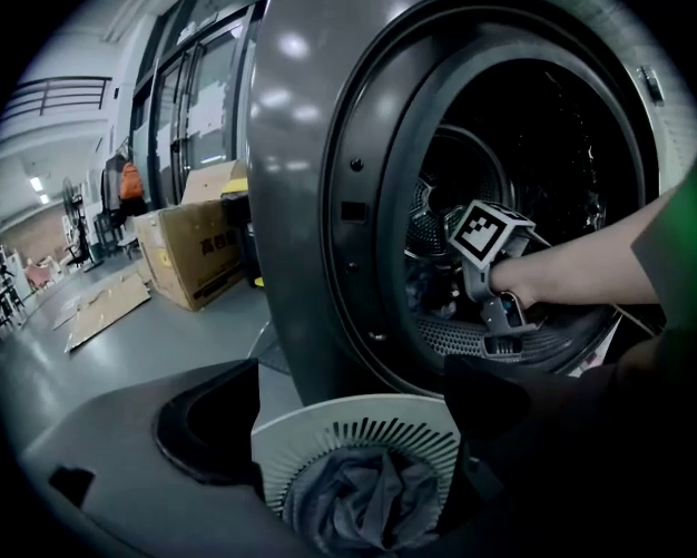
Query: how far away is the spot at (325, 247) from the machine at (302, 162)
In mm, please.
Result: 59mm
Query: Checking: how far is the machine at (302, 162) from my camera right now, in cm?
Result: 9.2cm
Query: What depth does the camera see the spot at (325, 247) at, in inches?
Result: 4.6in
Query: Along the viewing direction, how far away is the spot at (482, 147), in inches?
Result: 13.8in
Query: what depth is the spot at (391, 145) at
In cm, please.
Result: 8.5cm
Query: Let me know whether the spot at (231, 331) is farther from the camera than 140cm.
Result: No
